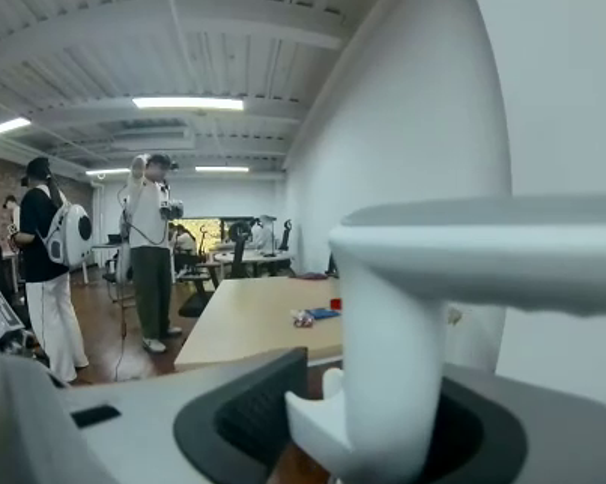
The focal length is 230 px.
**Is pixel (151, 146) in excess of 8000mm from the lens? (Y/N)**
N.

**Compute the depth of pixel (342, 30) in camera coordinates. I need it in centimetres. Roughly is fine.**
Maybe 153cm.

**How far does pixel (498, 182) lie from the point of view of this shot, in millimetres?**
It's 574mm away.

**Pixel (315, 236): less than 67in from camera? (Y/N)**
N.

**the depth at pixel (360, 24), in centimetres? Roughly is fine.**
I'd say 128cm.

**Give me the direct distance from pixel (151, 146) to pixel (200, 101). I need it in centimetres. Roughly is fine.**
I'd say 243cm.

